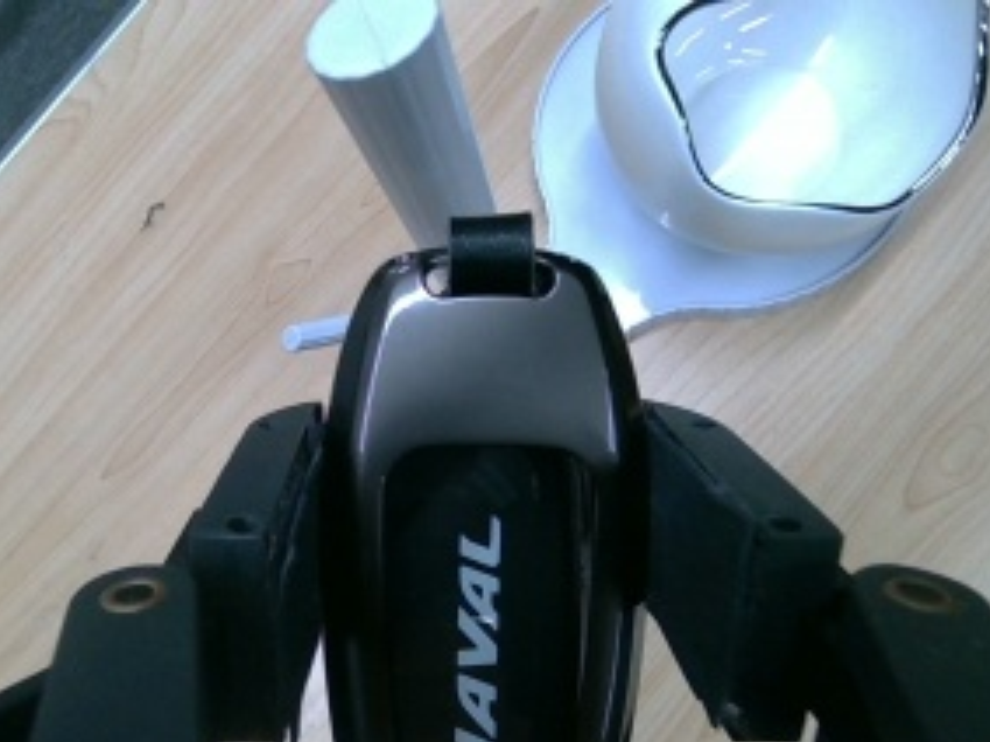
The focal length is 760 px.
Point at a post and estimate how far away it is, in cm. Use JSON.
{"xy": [404, 113], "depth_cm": 10.8}
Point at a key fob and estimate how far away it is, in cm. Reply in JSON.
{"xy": [484, 579], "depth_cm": 9.4}
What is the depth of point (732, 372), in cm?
33.4
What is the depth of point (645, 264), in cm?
33.7
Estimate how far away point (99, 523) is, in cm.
39.1
